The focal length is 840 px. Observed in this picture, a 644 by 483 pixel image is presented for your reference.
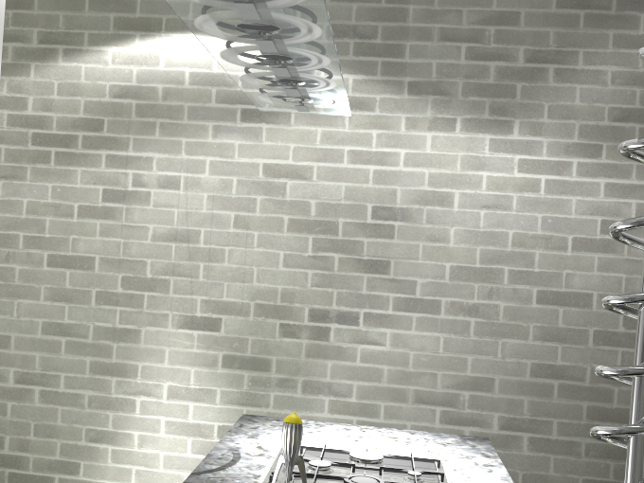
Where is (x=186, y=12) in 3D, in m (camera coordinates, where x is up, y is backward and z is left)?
(0.43, -1.57, 0.26)

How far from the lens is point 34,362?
4.22 meters

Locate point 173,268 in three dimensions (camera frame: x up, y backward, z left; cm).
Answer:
(-14, -417, 74)

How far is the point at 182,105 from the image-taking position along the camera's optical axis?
418 cm

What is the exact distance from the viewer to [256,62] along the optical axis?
1.95 meters

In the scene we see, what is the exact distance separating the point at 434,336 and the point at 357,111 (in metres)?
1.15

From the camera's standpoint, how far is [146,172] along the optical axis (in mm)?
4191

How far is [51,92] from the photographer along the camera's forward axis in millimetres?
4234

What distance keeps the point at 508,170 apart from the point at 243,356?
1.56 m

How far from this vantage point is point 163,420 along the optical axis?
164 inches

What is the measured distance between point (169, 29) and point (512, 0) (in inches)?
66.0

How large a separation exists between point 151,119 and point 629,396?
2.66 meters

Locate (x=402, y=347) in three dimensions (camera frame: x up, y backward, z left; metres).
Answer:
(-0.51, -4.09, -0.38)

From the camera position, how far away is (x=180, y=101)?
4.18 m

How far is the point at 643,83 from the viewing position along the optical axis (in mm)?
4027

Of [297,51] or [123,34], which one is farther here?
[123,34]

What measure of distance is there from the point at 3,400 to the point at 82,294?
27.3 inches

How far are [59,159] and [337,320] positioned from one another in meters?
1.63

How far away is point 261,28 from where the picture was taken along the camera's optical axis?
5.79 feet

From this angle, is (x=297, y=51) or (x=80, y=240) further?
(x=80, y=240)

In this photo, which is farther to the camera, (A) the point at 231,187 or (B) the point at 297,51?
(A) the point at 231,187
